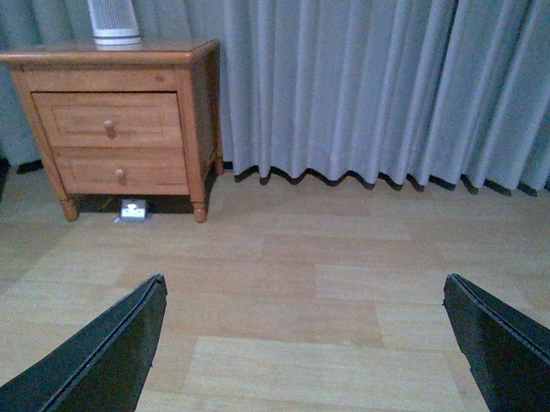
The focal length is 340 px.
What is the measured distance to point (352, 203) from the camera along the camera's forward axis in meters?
1.220

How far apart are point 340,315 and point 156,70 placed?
2.422ft

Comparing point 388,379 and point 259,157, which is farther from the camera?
point 259,157

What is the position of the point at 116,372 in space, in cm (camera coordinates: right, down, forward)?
(-3.5, 3.6, 7.5)

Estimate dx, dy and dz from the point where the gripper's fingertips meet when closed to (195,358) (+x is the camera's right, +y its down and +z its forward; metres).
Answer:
(-0.169, 0.277, 0.587)

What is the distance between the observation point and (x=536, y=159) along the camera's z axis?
1211 mm

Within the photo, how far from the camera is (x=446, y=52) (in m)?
1.045

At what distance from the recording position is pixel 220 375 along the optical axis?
25.78 inches

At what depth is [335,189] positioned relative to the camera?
51.62 inches

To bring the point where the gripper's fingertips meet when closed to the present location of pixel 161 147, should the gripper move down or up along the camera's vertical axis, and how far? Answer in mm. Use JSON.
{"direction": "up", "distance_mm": 196}

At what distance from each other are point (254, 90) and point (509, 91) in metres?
0.828

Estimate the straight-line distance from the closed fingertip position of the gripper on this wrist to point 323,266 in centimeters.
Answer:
85.4

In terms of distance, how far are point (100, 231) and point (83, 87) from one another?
16.91 inches

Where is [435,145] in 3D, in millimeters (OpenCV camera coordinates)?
(574, -232, 1222)

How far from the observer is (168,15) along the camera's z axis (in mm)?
1069

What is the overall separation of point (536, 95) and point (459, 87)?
0.762 ft

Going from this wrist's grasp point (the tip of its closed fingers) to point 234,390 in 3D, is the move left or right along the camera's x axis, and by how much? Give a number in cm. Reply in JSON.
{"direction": "left", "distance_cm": 8.4}

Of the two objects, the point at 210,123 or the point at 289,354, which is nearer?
the point at 289,354

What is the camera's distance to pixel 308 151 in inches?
50.21

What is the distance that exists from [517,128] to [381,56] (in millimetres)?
536

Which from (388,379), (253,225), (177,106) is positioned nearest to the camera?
(388,379)

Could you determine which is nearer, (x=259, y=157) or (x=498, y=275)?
(x=498, y=275)

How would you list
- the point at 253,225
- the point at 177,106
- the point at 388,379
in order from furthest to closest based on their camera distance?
the point at 253,225 > the point at 177,106 > the point at 388,379

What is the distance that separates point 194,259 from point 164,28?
74.4 centimetres

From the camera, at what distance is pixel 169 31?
3.576 feet

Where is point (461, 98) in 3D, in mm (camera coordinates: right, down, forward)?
(617, -372, 1127)

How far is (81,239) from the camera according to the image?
1016 millimetres
